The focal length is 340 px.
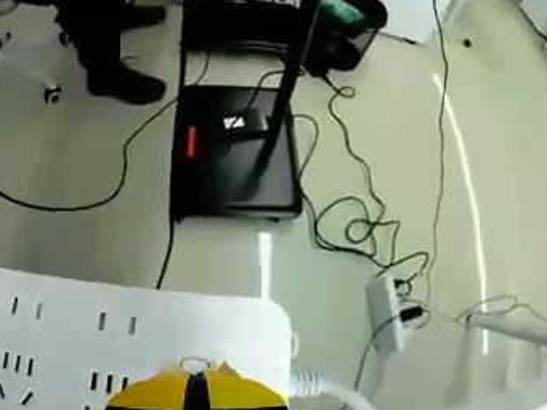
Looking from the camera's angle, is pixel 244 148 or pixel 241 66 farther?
pixel 241 66

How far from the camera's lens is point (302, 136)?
1.113 metres

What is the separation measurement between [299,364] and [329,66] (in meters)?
1.056

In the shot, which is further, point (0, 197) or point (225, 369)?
point (0, 197)

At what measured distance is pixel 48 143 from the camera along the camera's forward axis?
0.947 m

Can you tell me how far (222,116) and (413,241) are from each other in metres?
0.727

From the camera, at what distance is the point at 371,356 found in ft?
2.884

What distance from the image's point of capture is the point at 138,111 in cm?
104.9

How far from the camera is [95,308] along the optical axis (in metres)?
0.116

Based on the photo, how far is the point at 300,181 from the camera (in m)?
1.043

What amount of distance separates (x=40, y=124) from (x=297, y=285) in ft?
3.351

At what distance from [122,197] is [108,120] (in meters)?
0.297

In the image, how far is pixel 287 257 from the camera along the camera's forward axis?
0.946m

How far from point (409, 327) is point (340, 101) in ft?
2.658

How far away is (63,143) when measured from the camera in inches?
37.67

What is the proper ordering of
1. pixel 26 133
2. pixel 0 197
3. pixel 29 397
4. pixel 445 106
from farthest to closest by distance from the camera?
pixel 445 106 > pixel 26 133 > pixel 0 197 > pixel 29 397

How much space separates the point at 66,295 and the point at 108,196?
911mm

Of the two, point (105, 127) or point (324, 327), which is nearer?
point (324, 327)

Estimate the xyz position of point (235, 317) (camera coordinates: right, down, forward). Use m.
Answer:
(-0.014, 0.044, 0.127)

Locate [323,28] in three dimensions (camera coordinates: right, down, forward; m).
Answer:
(0.211, -0.640, 1.112)

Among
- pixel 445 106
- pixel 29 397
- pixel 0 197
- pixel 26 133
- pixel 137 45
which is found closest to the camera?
pixel 29 397

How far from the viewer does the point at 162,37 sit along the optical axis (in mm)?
1175

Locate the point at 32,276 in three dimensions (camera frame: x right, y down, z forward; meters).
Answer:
(-0.100, 0.030, 0.114)
